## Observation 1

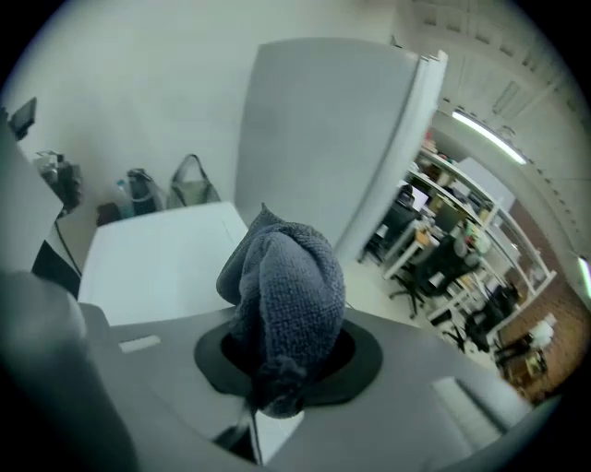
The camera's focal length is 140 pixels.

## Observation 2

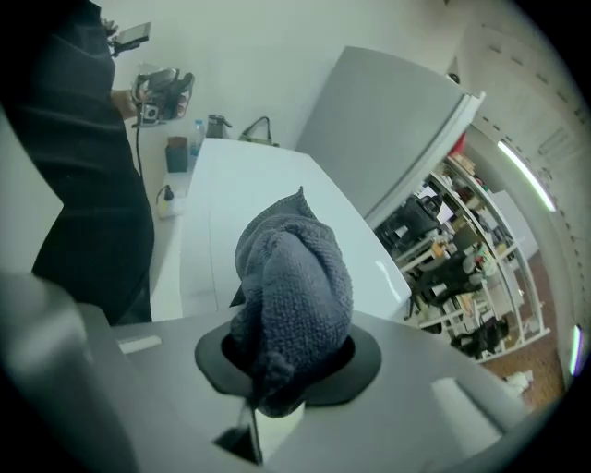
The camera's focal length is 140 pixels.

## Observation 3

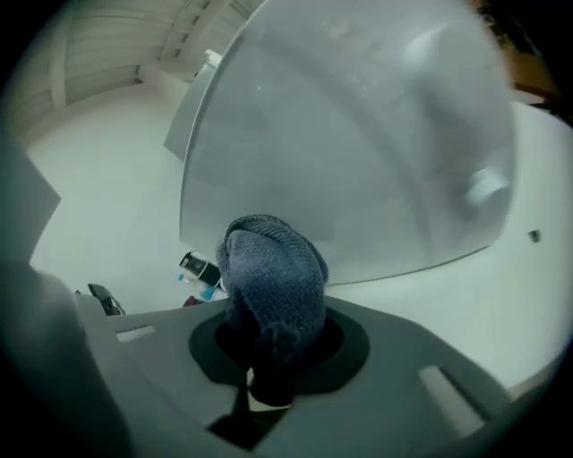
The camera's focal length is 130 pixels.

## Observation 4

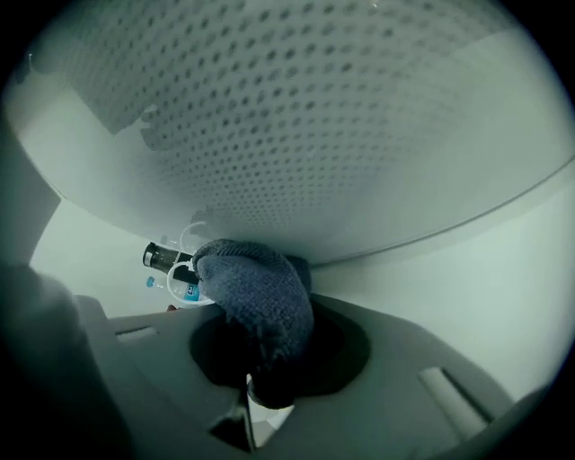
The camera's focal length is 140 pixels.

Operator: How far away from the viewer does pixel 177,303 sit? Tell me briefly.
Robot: Close to 314 millimetres.
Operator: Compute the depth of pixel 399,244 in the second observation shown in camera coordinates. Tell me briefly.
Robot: Somewhere near 1603 millimetres.
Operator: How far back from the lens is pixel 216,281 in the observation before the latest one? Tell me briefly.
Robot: About 534 millimetres.
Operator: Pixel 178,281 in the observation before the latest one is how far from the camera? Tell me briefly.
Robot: 490 millimetres, roughly.
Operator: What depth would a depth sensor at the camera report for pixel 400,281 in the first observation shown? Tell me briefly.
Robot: 1590 millimetres or so.
